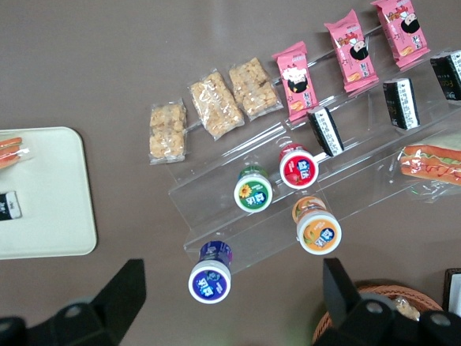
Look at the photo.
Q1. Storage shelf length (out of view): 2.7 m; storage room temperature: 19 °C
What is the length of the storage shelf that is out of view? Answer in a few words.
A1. 2.7 m

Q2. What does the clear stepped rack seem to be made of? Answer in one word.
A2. Plastic

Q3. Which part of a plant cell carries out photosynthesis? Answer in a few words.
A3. The chloroplast

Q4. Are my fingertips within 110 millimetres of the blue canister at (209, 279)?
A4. no

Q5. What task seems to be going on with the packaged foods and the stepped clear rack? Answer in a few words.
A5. Arranging products on a display

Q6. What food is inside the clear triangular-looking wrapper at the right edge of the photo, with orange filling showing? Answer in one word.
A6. Sandwich

